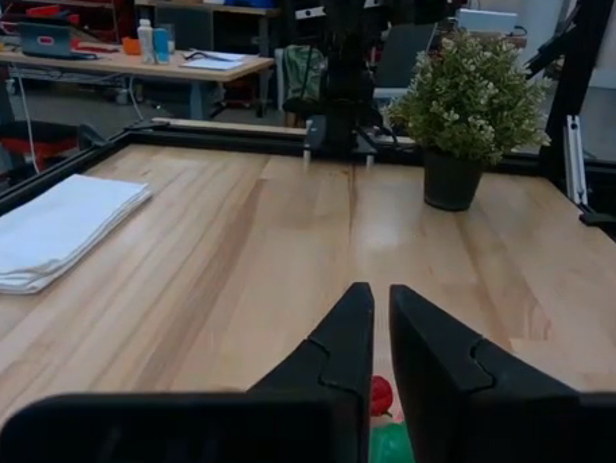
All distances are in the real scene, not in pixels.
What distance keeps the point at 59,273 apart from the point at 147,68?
1.798m

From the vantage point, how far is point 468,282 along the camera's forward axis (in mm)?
432

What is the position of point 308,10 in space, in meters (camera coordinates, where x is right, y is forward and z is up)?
(0.001, 0.516, 0.262)

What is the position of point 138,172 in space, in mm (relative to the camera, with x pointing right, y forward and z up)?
(-250, 666, 88)

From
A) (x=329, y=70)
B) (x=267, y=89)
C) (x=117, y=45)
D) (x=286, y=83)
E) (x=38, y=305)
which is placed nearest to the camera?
(x=38, y=305)

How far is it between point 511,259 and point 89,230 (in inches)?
18.12

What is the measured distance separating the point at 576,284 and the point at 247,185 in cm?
43.7

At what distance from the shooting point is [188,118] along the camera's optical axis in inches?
98.95

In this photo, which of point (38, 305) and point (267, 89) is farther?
point (267, 89)

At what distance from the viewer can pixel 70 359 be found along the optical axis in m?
0.326

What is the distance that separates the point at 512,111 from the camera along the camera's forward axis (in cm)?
48.3

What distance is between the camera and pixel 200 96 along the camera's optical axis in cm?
222.3

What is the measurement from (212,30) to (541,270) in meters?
3.519

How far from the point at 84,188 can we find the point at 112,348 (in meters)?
0.305

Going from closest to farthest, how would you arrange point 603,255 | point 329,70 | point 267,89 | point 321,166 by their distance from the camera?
1. point 603,255
2. point 329,70
3. point 321,166
4. point 267,89

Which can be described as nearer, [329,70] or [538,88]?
[538,88]

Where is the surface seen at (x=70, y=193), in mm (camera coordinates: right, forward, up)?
(-288, 553, 46)

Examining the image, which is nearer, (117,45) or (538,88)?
(538,88)

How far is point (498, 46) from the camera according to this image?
485mm

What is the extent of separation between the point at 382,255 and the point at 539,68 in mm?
426

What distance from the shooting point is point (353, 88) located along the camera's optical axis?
688mm

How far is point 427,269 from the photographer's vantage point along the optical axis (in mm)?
454

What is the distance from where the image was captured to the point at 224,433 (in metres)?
0.036
